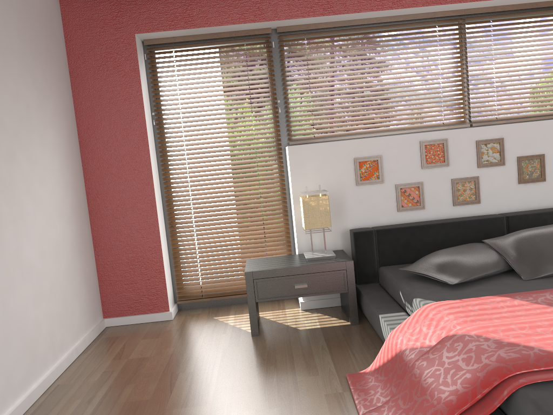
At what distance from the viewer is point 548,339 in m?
1.74

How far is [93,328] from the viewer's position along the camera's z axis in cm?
338

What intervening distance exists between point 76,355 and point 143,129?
1.60m

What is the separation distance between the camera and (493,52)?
3697mm

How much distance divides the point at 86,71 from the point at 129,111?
0.40 m

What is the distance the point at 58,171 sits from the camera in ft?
10.1

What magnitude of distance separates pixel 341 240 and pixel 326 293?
1.79 ft

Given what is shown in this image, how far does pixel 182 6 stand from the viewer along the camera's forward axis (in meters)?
3.41

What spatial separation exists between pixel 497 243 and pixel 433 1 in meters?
1.80

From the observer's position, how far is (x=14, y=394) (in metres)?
2.32

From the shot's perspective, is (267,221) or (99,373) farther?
(267,221)

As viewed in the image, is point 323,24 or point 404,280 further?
point 323,24

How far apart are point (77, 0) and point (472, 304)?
322 centimetres

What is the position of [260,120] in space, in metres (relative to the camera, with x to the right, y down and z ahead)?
(-0.12, -0.67, 3.66)

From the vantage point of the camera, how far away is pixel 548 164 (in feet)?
11.5

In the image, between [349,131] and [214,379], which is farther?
[349,131]

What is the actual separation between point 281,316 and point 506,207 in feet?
6.01

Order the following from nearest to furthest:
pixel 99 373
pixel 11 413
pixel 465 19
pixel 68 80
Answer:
1. pixel 11 413
2. pixel 99 373
3. pixel 68 80
4. pixel 465 19

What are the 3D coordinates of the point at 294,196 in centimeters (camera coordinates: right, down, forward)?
(13, -8, 346)

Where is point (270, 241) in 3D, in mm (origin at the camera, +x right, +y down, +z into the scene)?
(-49, 265, 3758)

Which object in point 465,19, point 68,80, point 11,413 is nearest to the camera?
point 11,413

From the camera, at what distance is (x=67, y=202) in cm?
317

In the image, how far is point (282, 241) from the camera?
3.83m
